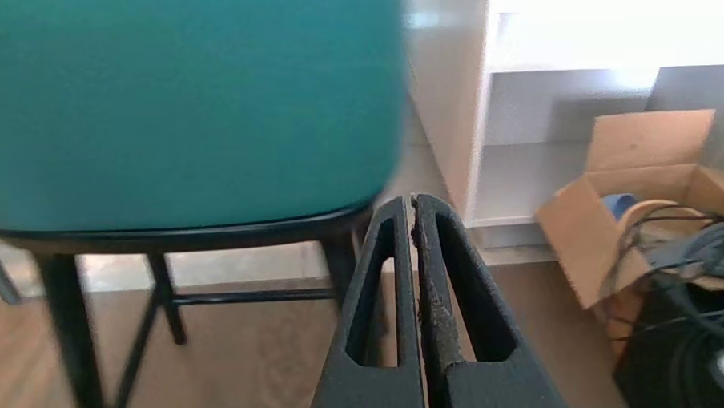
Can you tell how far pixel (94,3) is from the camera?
269 mm.
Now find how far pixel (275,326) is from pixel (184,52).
821 mm.
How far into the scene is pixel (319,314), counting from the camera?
1053 mm.
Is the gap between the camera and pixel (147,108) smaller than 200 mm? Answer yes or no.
No.
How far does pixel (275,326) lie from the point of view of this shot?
1037 mm.
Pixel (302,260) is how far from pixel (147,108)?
912 mm.
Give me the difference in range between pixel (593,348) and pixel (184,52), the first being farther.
680 mm.
